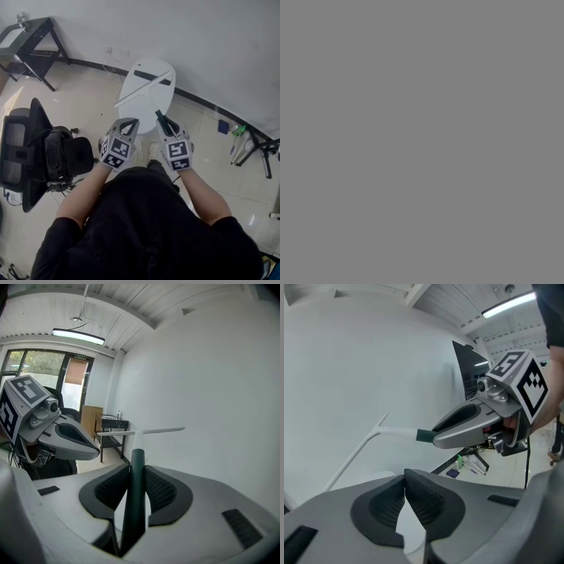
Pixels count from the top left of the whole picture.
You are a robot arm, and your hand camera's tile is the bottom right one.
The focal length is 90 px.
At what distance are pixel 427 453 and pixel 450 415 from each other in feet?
3.229

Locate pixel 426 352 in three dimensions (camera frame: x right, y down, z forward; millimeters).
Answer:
(74, -898, 1045)

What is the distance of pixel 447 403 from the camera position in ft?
4.207

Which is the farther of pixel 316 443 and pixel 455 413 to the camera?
pixel 316 443

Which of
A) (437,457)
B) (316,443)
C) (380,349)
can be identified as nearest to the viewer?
(316,443)

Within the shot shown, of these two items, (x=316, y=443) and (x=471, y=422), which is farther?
(x=316, y=443)

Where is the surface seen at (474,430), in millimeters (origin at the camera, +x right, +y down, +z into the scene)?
(67, 8, 123)

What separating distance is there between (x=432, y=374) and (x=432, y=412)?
0.472m

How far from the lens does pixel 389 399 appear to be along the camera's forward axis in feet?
2.642

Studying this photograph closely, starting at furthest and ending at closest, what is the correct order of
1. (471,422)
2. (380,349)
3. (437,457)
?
(437,457), (380,349), (471,422)

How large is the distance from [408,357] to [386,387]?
448mm

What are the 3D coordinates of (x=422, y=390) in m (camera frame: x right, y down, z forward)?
(-0.013, -0.374, 1.019)

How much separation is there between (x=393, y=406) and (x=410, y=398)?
20.3 centimetres

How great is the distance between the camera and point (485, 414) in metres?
0.126

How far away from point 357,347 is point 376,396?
1.692 feet

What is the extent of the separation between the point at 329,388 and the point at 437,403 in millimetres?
1120

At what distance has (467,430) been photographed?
12.6 cm

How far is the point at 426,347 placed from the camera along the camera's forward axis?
1037mm

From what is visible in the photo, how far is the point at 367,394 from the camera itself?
0.683m

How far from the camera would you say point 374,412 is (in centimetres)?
73.1

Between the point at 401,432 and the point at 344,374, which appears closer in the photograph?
the point at 401,432

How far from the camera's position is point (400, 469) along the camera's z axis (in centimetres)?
89.4

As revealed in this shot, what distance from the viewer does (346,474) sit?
22.99 inches
